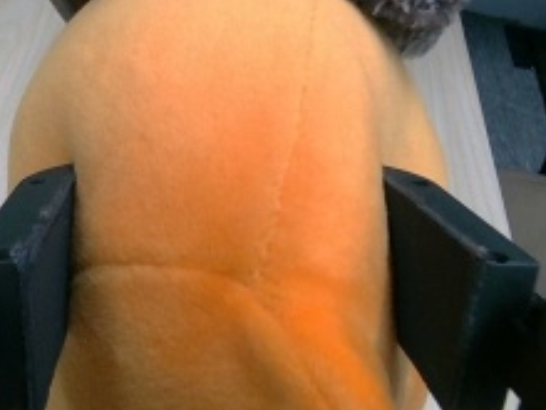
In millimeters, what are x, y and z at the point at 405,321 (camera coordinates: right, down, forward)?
(20, 18, 89)

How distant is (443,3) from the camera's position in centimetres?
11.8

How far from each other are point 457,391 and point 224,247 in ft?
0.117

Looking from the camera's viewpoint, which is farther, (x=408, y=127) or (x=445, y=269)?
(x=408, y=127)

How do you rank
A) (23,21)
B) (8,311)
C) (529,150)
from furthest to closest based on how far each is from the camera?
(529,150) > (23,21) > (8,311)

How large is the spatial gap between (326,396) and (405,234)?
28 mm

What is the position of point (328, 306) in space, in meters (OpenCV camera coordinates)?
(0.008, 0.015, 0.081)

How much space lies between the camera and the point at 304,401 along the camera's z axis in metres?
0.075

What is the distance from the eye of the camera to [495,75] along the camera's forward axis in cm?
134.8

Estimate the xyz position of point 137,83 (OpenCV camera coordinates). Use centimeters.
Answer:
(-2.2, -2.0, 8.5)

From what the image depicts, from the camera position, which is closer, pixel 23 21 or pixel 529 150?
pixel 23 21

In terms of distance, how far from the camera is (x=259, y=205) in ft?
0.272

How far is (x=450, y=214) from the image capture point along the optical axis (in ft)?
0.274

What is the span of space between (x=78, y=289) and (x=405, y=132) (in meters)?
0.070

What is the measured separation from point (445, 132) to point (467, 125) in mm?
13

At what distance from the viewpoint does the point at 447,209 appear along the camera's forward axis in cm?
8.5

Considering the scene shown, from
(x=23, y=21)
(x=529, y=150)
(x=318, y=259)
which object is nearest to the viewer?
(x=318, y=259)

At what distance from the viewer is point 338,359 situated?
0.257 ft

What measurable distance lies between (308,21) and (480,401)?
0.204 feet

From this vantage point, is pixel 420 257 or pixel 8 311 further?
pixel 420 257

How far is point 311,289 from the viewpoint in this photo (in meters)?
0.081

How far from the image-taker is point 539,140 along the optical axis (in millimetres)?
1244
